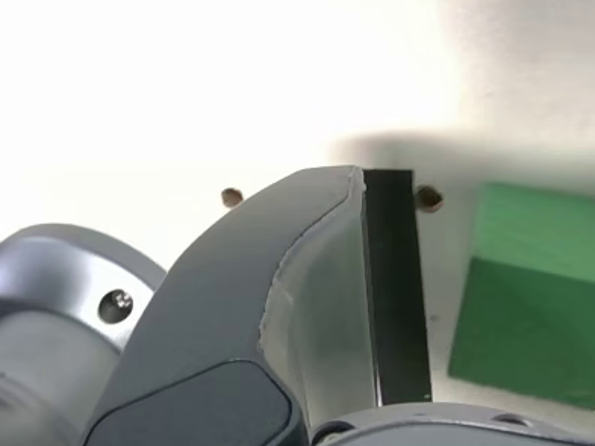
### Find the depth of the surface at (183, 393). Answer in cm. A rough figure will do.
About 7 cm.

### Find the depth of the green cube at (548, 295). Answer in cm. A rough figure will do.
About 13 cm.

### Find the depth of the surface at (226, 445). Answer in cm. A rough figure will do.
About 7 cm.

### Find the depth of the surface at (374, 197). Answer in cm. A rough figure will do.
About 18 cm.

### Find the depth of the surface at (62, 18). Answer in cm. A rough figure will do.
About 19 cm.

